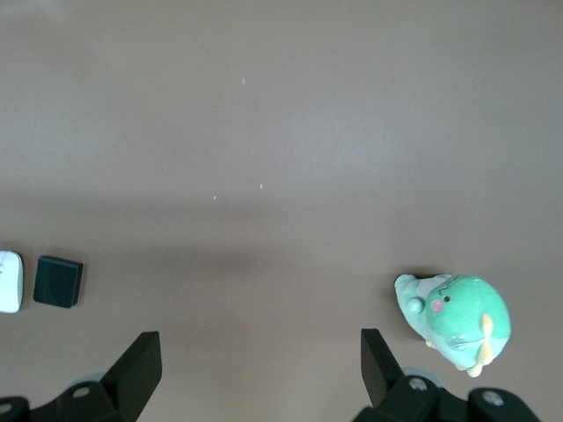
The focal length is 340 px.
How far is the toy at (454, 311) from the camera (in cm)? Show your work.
Real span ≈ 15.0 cm
Opposite edges: (421, 279), (499, 353)
Apparent span = √((499 − 421)² + (353 − 279)²) = 108 px
Depth = focal length × real span ÷ apparent span = 340 × 15.0 ÷ 108 = 47.2 cm
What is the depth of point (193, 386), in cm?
63.8
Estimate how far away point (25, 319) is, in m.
0.63
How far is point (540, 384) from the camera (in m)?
0.63
